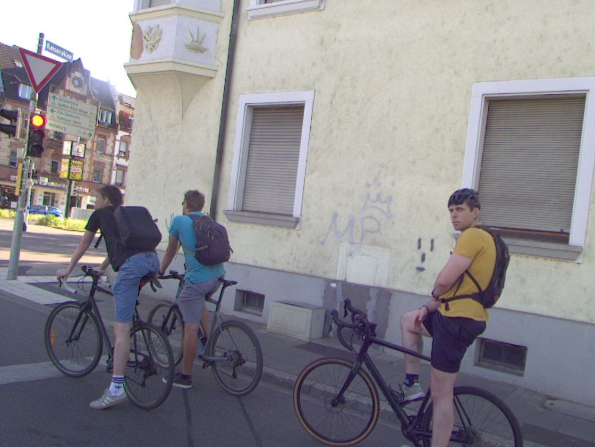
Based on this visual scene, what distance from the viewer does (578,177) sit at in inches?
236

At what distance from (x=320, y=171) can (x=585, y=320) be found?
4131 mm

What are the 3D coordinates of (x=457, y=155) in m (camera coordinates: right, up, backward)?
(2.11, 0.86, -6.80)

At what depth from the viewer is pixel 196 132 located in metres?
9.63

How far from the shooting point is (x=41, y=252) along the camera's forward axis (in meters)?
17.6

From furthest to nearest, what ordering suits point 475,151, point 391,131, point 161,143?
point 161,143, point 391,131, point 475,151

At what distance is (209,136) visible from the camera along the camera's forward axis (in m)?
9.43

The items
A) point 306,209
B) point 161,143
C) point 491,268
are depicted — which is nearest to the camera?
point 491,268

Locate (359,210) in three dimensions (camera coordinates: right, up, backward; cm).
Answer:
(92, 18, -758)

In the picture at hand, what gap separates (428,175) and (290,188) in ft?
7.90

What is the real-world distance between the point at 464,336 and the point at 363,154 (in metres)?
4.59

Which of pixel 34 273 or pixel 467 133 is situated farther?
pixel 34 273

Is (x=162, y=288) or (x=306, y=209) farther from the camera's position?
(x=306, y=209)

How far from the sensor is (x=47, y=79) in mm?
10667

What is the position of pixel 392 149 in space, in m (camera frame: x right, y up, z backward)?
(1.35, 0.99, -7.35)

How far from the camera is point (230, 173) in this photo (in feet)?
29.8

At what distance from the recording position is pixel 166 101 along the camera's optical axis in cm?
998

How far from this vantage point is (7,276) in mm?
10902

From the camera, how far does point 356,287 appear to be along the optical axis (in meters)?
7.43

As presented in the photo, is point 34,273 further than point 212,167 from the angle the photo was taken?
Yes

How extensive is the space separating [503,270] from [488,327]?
376mm

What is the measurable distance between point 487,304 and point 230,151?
645 cm

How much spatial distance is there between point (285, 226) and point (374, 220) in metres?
1.52
